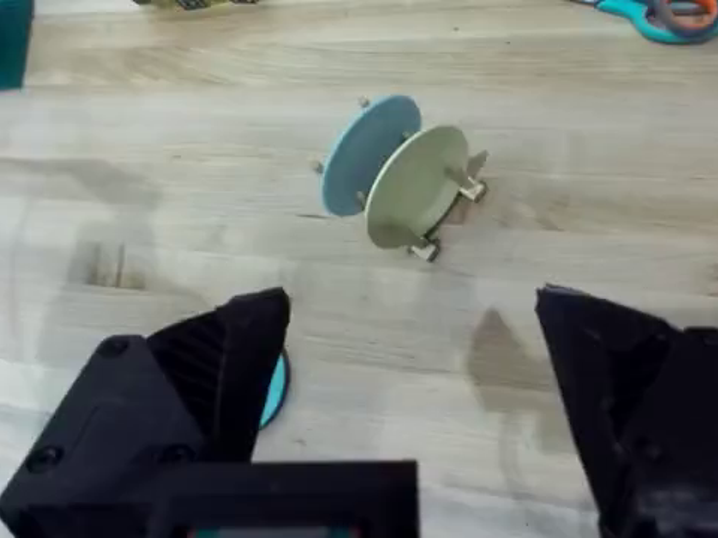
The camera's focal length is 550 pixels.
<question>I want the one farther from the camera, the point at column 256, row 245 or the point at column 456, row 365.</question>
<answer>point at column 256, row 245</answer>
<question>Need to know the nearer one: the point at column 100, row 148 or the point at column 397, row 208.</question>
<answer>point at column 397, row 208</answer>
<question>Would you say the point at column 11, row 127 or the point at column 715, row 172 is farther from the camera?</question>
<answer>point at column 11, row 127</answer>
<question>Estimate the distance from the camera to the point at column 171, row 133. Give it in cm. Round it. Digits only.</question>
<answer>61</answer>
